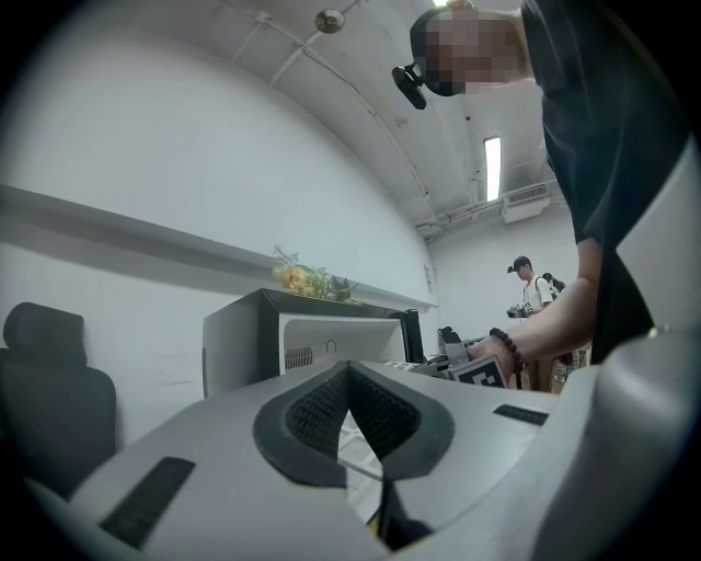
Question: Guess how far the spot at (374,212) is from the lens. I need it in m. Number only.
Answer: 1.796

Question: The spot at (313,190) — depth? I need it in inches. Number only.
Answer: 42.8

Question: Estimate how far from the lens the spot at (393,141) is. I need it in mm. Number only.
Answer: 1520

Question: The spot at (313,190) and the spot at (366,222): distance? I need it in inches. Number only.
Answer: 26.0

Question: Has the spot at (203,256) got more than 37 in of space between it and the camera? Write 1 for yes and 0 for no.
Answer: 0

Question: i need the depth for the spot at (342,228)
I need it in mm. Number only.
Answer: 1255

